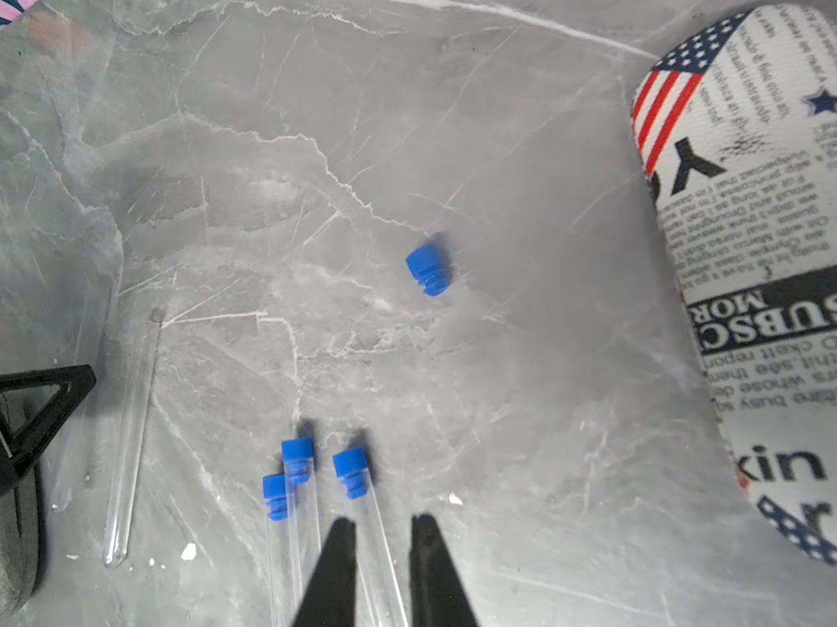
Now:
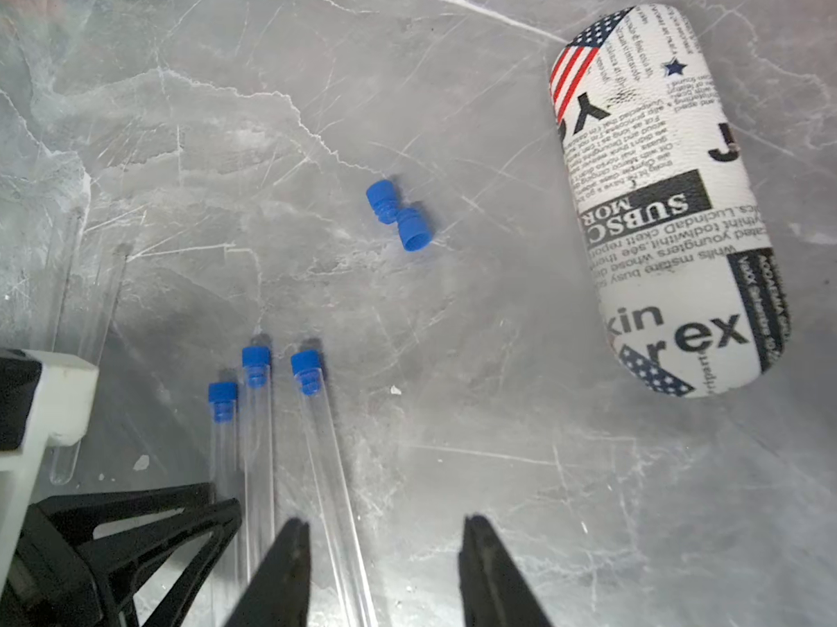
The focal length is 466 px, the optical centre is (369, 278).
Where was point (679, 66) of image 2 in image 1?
[832, 100]
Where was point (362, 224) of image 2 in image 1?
[404, 293]
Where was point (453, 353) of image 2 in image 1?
[523, 459]
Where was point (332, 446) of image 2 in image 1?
[385, 561]
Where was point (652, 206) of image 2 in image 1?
[800, 306]
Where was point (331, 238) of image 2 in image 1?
[370, 309]
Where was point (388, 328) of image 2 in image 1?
[442, 421]
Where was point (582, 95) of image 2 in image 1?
[681, 142]
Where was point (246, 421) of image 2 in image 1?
[292, 519]
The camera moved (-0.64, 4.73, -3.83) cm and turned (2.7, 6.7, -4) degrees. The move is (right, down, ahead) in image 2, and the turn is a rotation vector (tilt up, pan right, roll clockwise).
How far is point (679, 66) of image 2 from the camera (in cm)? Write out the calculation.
Match in image 1: (832, 100)
Lens distortion: small, but non-square pixels can throw off triangulation
Depth ≈ 18.6 cm
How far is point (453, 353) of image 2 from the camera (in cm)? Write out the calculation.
Match in image 1: (523, 459)
Lens distortion: small, but non-square pixels can throw off triangulation
Depth ≈ 23.3 cm
